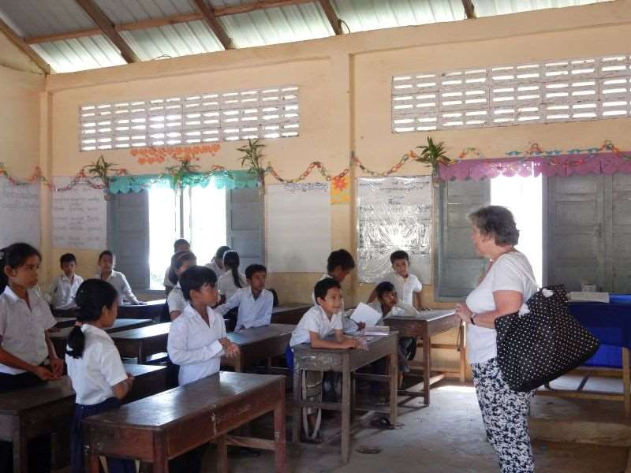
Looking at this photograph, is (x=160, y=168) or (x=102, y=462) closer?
(x=102, y=462)

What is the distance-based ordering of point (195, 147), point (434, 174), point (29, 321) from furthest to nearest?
point (195, 147)
point (434, 174)
point (29, 321)

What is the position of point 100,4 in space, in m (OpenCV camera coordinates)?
(-2.45, -2.65, 7.87)

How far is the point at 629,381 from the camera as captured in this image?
5.18 meters

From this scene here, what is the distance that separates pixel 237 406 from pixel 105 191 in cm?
605

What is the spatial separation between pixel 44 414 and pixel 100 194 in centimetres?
588

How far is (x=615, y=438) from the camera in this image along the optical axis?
4.66 m

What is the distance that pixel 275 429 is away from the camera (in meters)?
3.54

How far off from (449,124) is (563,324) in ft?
14.2

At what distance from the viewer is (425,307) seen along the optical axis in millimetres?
6746

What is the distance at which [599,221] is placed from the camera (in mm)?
6336

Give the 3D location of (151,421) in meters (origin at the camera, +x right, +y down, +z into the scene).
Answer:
(-0.61, 0.69, 2.59)

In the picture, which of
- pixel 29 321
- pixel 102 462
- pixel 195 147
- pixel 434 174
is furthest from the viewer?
pixel 195 147

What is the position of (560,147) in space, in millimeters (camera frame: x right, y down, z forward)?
(2288, -836, 6453)

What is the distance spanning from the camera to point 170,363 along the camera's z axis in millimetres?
4207

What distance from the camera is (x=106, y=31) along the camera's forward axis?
8.03 meters

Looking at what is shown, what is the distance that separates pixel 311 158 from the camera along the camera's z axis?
746 centimetres

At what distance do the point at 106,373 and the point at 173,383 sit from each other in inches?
53.8

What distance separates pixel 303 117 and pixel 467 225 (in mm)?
2139

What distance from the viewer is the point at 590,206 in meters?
6.36

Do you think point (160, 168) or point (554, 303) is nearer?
point (554, 303)

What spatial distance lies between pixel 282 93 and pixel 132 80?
2017 mm

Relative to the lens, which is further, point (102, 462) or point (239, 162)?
point (239, 162)
